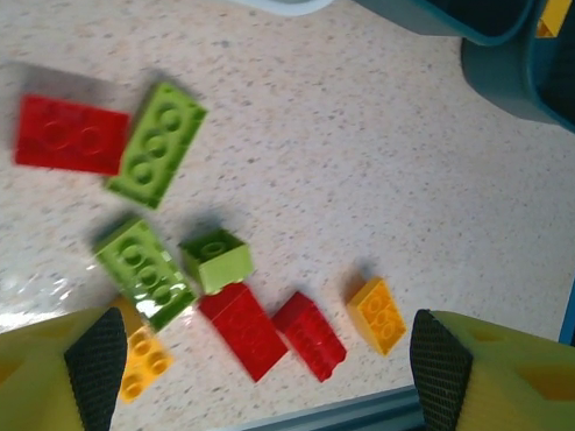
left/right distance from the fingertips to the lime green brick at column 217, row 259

2.9 centimetres to the left, more or less.

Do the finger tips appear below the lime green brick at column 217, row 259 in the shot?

Yes.

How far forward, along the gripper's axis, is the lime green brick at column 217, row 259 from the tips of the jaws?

Something like 13.3 centimetres.

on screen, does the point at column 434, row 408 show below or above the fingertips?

The point at column 434, row 408 appears below the fingertips in the picture.

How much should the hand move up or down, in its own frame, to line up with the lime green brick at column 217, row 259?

You'd move 8.8 centimetres down.

